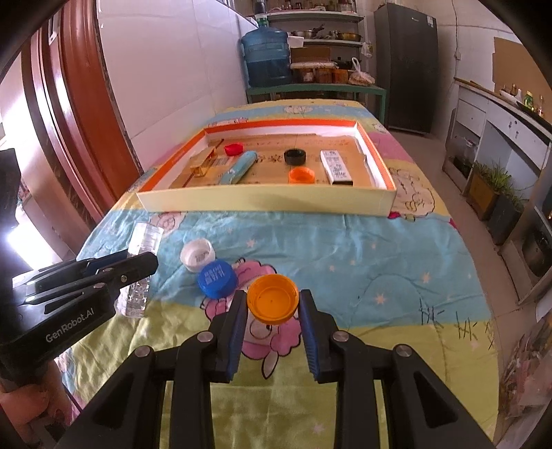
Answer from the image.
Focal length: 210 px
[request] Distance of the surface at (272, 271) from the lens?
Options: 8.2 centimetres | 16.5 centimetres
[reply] 16.5 centimetres
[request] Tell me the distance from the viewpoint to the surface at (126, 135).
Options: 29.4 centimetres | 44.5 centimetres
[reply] 29.4 centimetres
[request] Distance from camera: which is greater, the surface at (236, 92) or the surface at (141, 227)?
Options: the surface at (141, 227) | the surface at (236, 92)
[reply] the surface at (236, 92)
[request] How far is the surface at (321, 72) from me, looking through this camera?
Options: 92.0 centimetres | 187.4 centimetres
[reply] 92.0 centimetres
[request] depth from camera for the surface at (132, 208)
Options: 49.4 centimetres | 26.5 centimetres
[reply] 26.5 centimetres
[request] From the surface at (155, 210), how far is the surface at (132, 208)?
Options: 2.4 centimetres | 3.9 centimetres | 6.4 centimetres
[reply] 6.4 centimetres
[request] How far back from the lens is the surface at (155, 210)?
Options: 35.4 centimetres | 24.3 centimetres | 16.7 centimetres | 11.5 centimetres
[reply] 24.3 centimetres
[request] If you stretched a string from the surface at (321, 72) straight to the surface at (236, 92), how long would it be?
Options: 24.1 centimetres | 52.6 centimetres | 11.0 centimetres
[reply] 52.6 centimetres
